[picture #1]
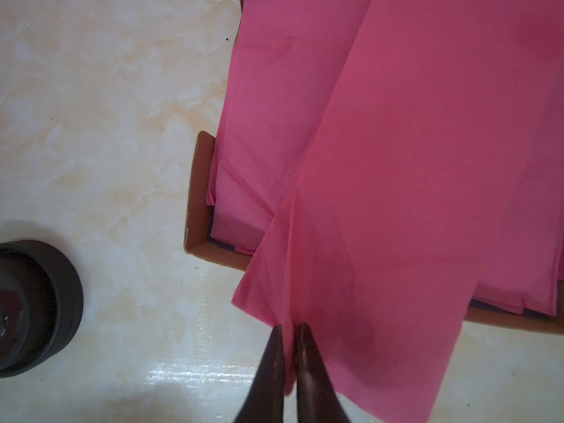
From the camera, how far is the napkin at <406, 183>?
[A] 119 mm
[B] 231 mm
A
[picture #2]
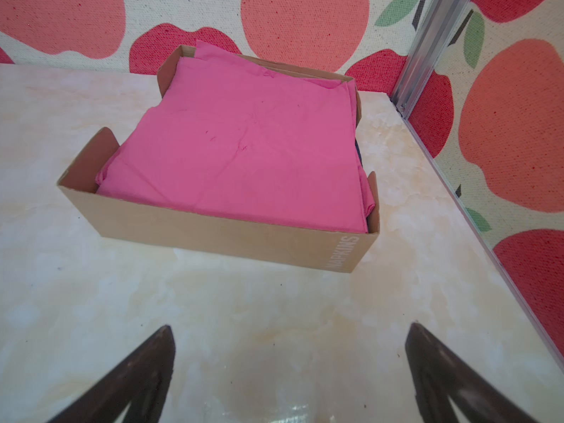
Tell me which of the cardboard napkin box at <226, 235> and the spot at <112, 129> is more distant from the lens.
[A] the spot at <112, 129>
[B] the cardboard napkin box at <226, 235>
A
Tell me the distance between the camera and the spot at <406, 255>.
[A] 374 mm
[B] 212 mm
B
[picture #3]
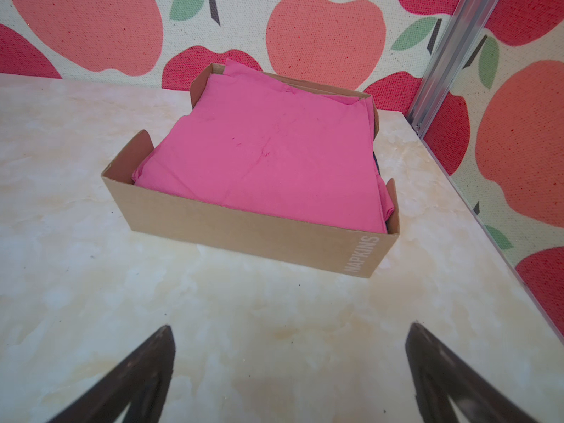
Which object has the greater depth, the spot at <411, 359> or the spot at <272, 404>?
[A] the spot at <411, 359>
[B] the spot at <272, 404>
B
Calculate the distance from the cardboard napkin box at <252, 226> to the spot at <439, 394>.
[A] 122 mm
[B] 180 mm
A
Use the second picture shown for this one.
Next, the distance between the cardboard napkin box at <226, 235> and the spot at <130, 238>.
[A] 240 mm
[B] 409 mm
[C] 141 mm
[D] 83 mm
D
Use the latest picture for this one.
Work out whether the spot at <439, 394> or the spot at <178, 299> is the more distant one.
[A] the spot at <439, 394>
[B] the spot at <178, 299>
B
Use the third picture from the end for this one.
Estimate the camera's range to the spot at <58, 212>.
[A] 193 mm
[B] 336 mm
A
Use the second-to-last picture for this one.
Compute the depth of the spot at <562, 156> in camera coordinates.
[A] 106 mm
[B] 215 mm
B
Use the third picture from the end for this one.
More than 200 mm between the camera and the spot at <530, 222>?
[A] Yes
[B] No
B
